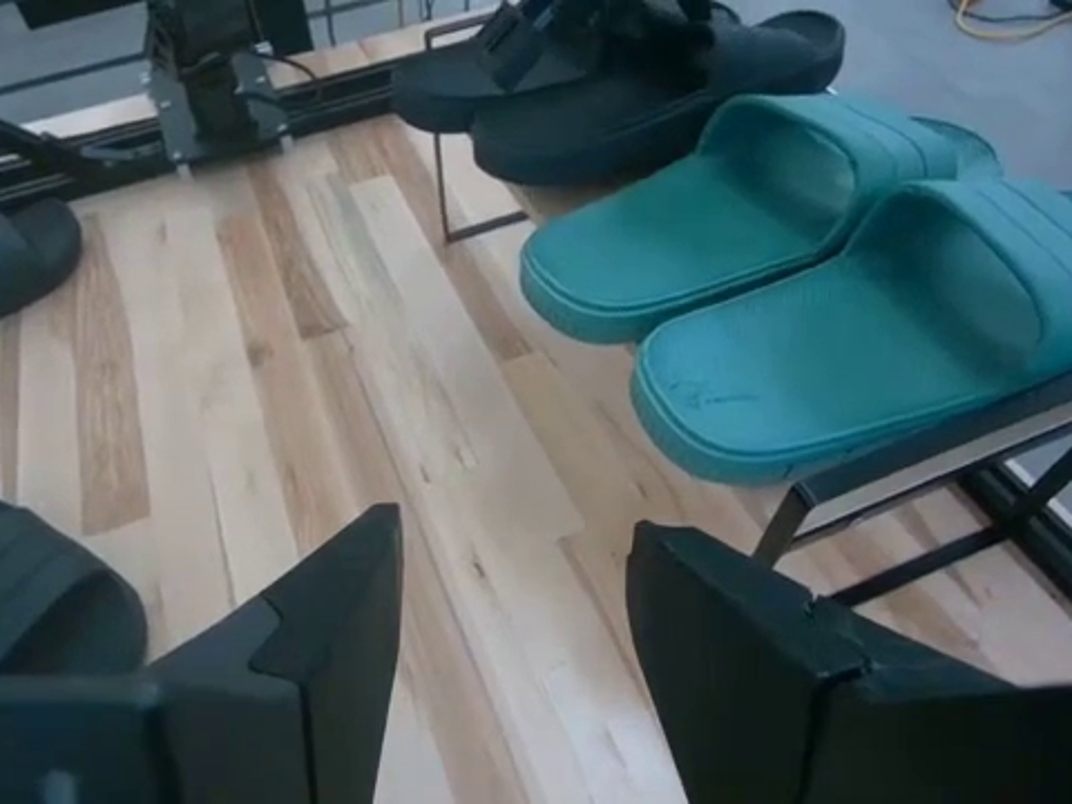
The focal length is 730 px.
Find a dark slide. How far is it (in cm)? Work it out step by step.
Pixel: (608, 126)
Endpoints: (484, 168), (843, 38)
Size in pixels = sqrt((843 - 484)^2 + (168 - 38)^2) = 382 px
Actual size ≈ 21.8 cm
Distance = focal length * actual size / size in pixels = 730 * 21.8 / 382 = 41.7 cm
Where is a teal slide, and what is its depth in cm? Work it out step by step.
Pixel: (751, 211)
Endpoints: (529, 302), (905, 116)
Size in pixels = sqrt((905 - 529)^2 + (302 - 116)^2) = 419 px
Actual size ≈ 20.5 cm
Distance = focal length * actual size / size in pixels = 730 * 20.5 / 419 = 35.7 cm
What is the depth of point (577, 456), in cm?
49.0
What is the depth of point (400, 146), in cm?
74.1
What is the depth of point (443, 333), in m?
0.570
